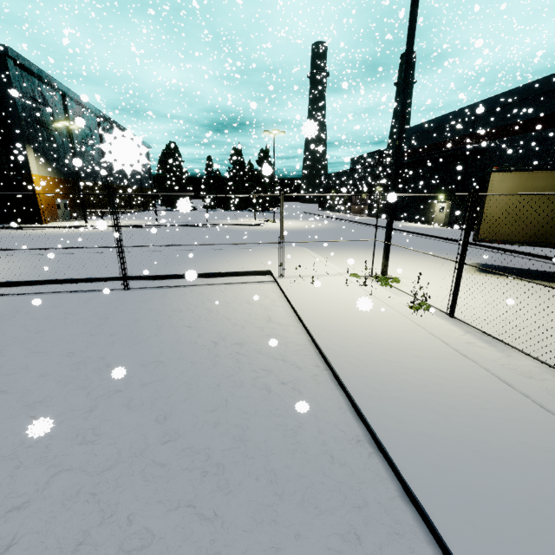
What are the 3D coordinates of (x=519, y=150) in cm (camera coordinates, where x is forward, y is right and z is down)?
(2145, 1867, -982)

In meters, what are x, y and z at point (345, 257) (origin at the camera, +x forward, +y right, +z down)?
(14.85, 3.64, -1.09)

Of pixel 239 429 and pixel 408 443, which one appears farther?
pixel 239 429

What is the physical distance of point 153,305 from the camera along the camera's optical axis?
25.6ft

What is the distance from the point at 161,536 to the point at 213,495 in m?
0.53

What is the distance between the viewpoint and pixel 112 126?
4981cm

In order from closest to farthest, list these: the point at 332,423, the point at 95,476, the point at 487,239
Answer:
the point at 95,476 → the point at 332,423 → the point at 487,239

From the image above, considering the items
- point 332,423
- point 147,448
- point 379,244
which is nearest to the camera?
point 147,448

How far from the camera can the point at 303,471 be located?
309 cm

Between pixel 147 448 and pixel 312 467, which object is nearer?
pixel 312 467

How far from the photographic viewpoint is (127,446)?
11.1 ft

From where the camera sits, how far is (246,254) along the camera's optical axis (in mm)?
14094

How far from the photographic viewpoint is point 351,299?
7.89 m

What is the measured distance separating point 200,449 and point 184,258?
10.7 meters

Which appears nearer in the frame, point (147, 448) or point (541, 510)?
point (541, 510)

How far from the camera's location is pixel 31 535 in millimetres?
2482

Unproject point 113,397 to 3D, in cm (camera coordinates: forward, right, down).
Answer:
(421, -250, 182)

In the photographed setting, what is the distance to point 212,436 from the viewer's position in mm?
3529

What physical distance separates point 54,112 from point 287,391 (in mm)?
44386

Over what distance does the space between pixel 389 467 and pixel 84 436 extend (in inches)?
147

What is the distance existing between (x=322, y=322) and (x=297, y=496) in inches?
154

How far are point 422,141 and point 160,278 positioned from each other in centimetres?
3363

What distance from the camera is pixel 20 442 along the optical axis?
344cm
